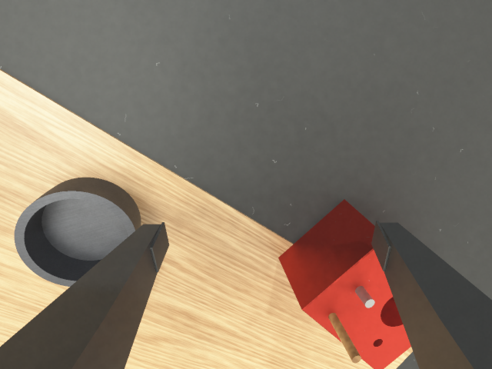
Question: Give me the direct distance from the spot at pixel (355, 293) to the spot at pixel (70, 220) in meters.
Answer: About 0.14 m.

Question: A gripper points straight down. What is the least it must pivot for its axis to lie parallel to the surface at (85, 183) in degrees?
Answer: About 3°.

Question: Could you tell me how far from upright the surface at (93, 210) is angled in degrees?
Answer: About 90°.

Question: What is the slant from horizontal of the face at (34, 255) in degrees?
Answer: About 88°.

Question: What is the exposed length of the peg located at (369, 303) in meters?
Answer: About 0.01 m.

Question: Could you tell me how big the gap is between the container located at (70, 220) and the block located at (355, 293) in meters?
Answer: About 0.08 m.

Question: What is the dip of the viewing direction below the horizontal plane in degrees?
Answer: About 67°.

